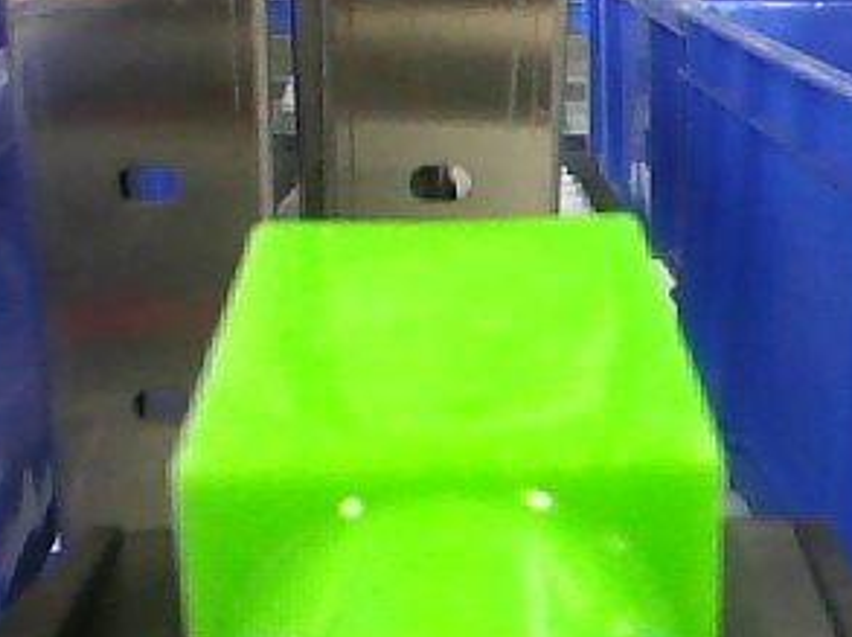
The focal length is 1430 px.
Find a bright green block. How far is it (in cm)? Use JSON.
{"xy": [449, 478], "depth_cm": 8.5}
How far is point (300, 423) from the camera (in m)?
0.087
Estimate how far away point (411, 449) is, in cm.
8.5
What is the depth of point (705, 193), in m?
0.560
